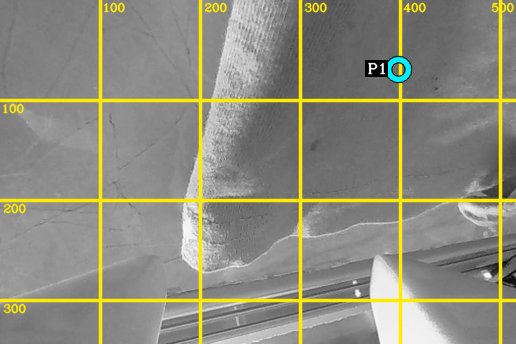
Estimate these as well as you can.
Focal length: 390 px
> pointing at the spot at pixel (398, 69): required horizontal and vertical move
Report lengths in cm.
Right by 3.1 cm, then up by 4.5 cm
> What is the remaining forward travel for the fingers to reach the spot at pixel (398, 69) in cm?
Approximately 1.9 cm
